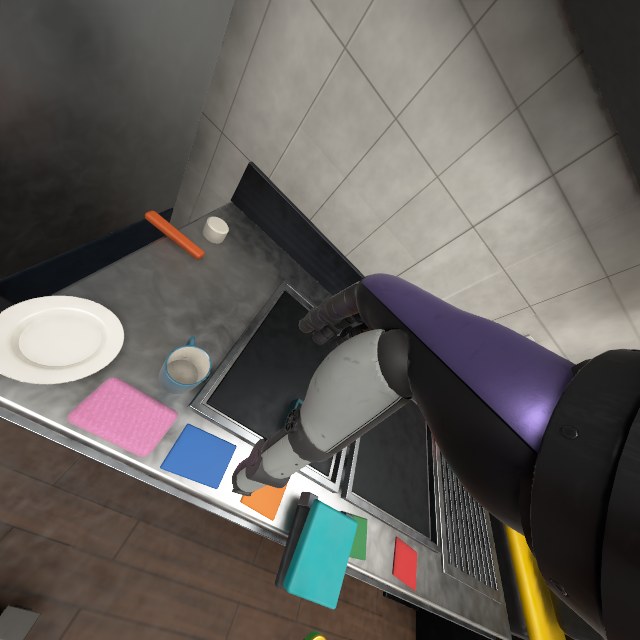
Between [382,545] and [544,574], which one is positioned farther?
[382,545]

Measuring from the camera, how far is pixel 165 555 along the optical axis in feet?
3.410

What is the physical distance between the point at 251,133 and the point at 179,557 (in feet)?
6.699

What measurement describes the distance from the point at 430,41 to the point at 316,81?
42.4cm

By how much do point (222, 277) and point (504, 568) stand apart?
7.075 ft

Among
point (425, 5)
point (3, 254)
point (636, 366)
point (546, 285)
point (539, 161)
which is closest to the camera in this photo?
point (636, 366)

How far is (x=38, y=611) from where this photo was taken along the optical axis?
0.801 meters

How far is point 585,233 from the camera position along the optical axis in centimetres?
101.4

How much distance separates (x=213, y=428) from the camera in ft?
1.803

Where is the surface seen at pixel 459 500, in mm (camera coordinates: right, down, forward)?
(617, 799, 1018)

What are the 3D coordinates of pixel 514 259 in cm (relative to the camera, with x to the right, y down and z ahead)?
(98.2, -30.6, 116.2)

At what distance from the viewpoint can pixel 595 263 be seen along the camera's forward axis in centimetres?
107.5

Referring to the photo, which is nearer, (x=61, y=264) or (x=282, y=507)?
(x=282, y=507)

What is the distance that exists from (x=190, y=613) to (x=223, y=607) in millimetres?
149

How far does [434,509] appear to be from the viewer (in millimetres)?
881

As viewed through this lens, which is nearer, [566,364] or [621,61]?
[566,364]

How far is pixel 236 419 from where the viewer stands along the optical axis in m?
0.586

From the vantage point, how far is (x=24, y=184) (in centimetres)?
54.2

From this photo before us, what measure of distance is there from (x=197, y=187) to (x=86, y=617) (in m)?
1.992

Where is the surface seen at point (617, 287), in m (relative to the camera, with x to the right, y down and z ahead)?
(1.439, -0.157, 1.112)

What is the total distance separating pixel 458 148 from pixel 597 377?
1.248 m

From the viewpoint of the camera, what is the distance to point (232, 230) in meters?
0.866

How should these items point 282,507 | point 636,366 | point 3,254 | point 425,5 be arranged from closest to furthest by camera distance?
point 636,366 < point 282,507 < point 3,254 < point 425,5
